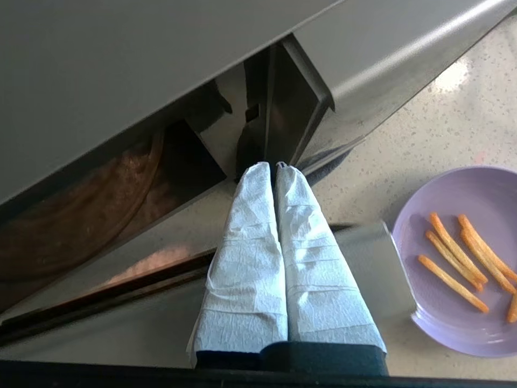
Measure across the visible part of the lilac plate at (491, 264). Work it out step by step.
True span ≈ 19.3 cm
Endpoints: (468, 168), (514, 354)
Apparent span = √((514 − 468)² + (354 − 168)²) = 192 px
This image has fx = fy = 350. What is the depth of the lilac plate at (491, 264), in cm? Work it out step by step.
Depth = focal length × true span ÷ apparent span = 350 × 19.3 ÷ 192 = 35.2 cm
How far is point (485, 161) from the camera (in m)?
0.38
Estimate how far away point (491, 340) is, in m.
0.36
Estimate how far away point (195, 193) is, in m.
0.35
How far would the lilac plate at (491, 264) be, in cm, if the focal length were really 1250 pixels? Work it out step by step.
Depth = focal length × true span ÷ apparent span = 1250 × 19.3 ÷ 192 = 125.7 cm
